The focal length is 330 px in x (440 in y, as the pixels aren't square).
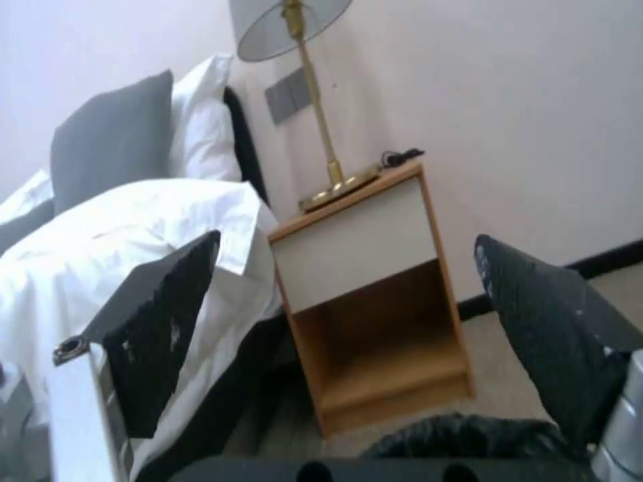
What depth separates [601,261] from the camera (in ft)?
3.075

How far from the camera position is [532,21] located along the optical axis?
2.901 feet

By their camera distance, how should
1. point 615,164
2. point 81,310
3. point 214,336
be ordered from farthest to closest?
point 615,164 → point 214,336 → point 81,310

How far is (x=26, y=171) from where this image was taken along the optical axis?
52.11 inches

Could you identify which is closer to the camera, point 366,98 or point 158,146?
point 158,146

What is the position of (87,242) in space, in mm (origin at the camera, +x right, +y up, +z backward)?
(-344, 2, -474)

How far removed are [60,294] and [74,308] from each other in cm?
1.8

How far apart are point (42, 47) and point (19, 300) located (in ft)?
4.193

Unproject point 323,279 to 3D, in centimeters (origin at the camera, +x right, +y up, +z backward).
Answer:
(0.0, -6.3, -78.5)

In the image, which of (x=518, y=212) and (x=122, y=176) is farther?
(x=518, y=212)

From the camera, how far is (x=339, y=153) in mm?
1051

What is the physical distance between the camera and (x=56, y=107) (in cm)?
124.3

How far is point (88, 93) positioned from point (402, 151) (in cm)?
115.1

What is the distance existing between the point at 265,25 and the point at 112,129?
1.410 feet

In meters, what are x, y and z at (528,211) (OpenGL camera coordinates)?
(0.607, 0.073, -0.962)

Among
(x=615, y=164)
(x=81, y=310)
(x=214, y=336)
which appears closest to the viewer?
(x=81, y=310)

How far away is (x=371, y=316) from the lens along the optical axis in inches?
41.79

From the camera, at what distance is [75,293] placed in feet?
1.270

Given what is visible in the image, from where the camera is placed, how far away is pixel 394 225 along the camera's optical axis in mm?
728

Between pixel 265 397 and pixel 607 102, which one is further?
pixel 265 397

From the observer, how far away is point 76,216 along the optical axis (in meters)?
0.615

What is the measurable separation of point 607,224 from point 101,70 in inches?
66.53

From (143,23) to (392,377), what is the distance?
3.866ft
